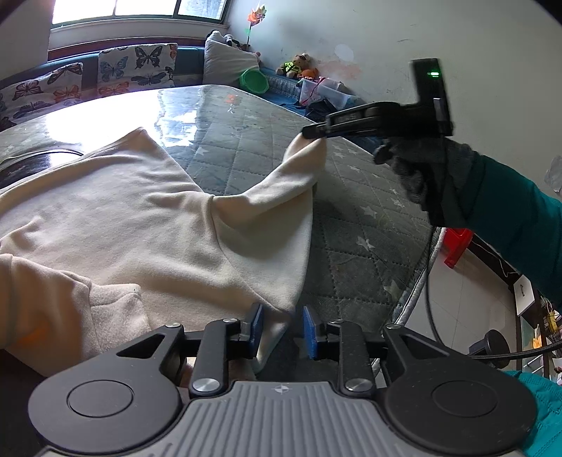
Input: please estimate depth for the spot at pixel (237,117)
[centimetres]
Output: 45 centimetres.
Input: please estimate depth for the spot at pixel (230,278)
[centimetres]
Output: 17 centimetres.
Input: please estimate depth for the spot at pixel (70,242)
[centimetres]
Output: 15 centimetres.
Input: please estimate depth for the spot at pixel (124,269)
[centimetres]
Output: 16 centimetres.
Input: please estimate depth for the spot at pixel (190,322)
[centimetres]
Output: 15 centimetres.
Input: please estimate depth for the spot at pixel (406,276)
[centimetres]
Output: 24 centimetres.
